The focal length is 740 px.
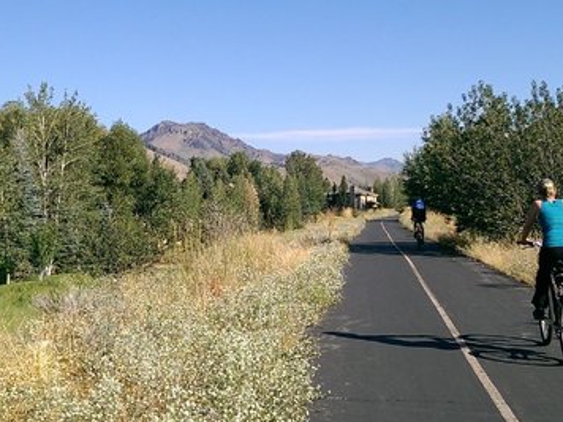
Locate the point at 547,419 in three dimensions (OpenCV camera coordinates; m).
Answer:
(2.40, 1.87, 6.60)

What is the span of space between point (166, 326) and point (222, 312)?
5.60 ft

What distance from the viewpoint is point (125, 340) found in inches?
300

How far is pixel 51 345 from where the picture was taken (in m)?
8.01

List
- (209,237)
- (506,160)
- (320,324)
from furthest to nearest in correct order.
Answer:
(506,160) > (209,237) > (320,324)

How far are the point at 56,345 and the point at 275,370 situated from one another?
2503 mm

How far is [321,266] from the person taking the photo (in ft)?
63.3

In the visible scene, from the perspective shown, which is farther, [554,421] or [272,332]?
[272,332]

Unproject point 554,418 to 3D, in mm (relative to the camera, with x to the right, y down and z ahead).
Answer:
(2477, 1876, 6653)

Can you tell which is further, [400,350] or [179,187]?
[179,187]

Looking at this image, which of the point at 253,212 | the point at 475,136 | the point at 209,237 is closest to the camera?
the point at 209,237

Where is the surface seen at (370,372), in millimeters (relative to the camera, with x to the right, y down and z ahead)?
(1068, 1904, 8824)

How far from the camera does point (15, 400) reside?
6158 millimetres

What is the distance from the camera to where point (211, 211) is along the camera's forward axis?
17.9 metres

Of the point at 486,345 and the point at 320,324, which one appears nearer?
the point at 486,345

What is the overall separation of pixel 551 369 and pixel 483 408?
210cm

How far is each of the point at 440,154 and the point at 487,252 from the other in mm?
14466

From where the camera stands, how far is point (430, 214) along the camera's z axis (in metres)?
75.6

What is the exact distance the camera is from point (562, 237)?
917 cm

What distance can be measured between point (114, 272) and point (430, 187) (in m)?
33.1

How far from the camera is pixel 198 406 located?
5.98 m

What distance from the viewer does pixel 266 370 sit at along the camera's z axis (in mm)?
7185

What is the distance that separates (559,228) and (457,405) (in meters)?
3.18
